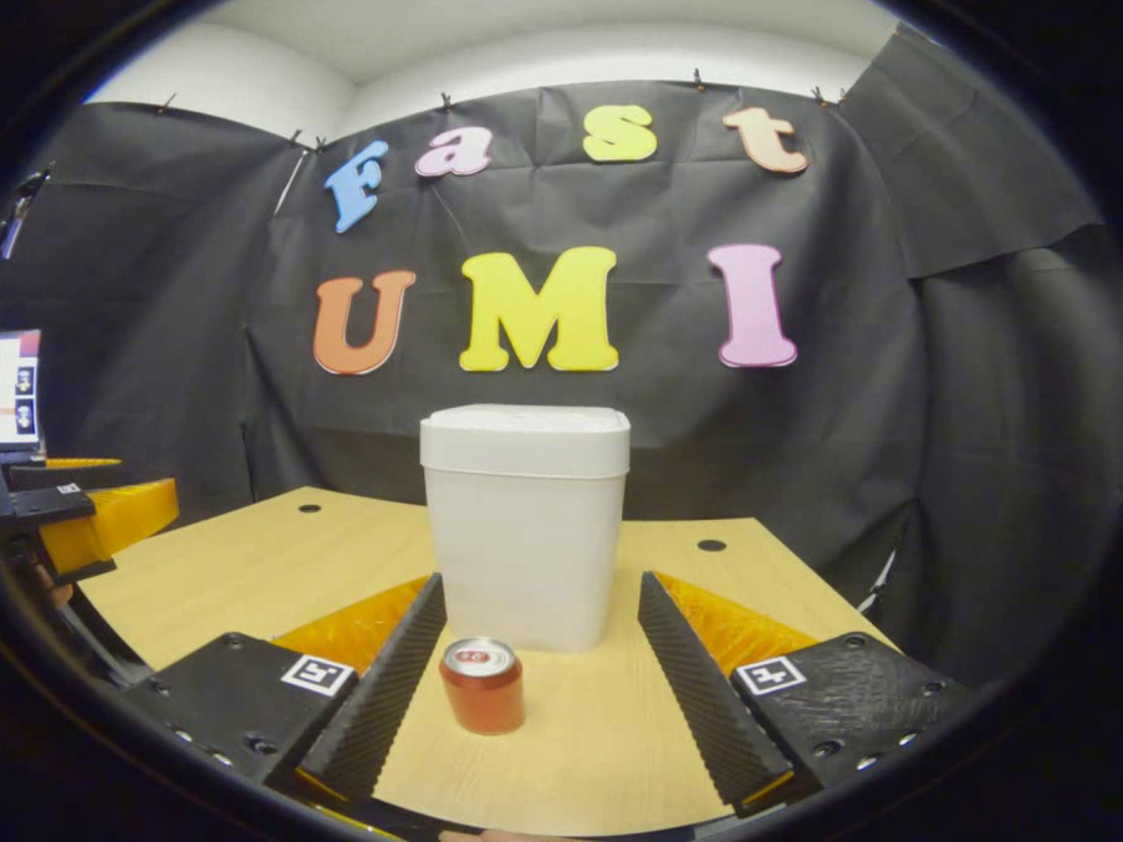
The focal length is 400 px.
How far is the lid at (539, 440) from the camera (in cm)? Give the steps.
True span ~ 18.9 cm
Endpoints: (420, 438), (628, 443)
Span in pixels = sqrt((628 - 420)**2 + (443 - 438)**2) = 208 px
Depth = focal length * true span / span in pixels = 400 * 18.9 / 208 = 36.3 cm
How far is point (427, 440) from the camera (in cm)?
36.0
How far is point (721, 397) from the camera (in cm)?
75.5
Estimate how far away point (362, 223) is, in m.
0.951
